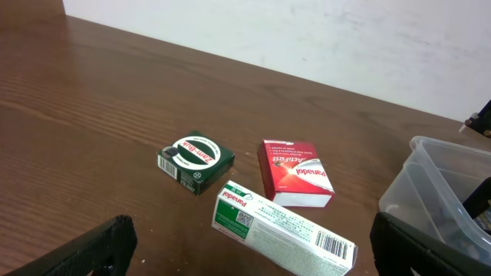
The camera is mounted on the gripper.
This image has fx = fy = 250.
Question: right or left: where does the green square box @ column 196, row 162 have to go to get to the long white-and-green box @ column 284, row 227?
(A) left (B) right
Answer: (B)

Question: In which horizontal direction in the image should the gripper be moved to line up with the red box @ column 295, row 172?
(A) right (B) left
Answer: (A)

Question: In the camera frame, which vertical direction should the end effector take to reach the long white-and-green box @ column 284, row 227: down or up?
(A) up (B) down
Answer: (B)

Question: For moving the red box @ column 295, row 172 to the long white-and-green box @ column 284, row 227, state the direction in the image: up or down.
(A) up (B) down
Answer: (B)

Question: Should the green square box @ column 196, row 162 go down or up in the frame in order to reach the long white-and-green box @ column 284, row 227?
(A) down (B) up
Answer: (A)

